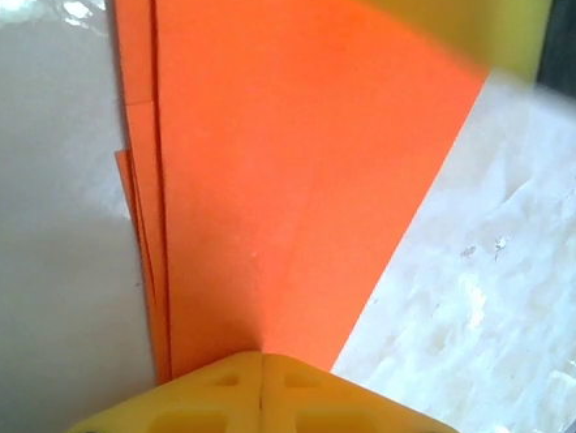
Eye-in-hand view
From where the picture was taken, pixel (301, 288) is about 10 cm away.
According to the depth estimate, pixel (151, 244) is 7 cm from the camera.
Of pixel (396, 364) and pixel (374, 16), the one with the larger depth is pixel (396, 364).
